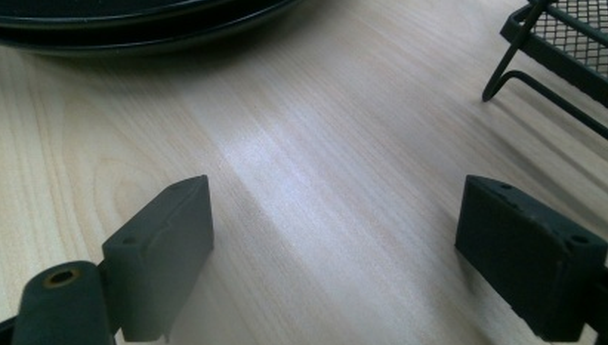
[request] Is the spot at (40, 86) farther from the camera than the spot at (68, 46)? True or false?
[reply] True
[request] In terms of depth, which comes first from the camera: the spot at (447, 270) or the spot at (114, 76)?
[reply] spot at (447, 270)
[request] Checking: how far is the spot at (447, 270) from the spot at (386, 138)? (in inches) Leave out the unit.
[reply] 2.0
